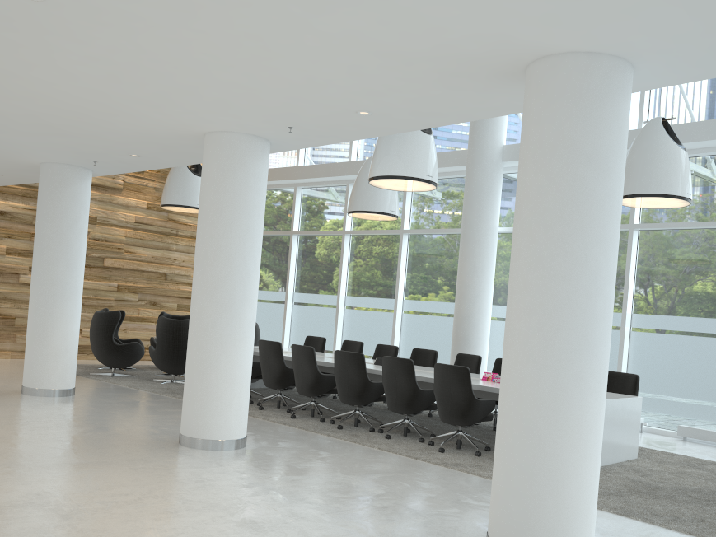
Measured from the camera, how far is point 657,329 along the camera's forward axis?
1114 cm

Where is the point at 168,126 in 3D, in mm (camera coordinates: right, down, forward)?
(-1836, -1371, 7227)

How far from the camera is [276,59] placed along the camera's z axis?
5.03 m

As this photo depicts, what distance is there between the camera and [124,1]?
4.28 metres

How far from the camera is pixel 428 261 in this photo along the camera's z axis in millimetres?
14464

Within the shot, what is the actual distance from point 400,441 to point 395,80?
14.9 ft

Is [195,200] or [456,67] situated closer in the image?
[456,67]

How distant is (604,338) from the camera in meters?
4.37

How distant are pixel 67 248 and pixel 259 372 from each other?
10.2 feet

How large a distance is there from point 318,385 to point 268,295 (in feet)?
26.9

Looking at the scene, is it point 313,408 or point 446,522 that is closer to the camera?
point 446,522

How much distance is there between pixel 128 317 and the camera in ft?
52.4

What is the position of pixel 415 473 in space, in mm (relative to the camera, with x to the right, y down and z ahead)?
(539, 1912, 6708)

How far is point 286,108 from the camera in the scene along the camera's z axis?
244 inches

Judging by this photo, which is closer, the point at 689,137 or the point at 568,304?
the point at 568,304

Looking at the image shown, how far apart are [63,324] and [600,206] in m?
7.73

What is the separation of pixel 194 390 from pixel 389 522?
2.83m

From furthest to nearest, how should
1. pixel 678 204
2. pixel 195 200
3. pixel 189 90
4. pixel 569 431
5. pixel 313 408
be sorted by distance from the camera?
pixel 195 200, pixel 313 408, pixel 678 204, pixel 189 90, pixel 569 431

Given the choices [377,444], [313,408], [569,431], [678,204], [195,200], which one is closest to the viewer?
[569,431]

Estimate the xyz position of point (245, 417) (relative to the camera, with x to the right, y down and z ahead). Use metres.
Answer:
(-1.13, 1.50, 7.30)

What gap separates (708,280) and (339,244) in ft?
25.6

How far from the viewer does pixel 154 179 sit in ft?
53.9

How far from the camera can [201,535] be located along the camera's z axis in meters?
4.42
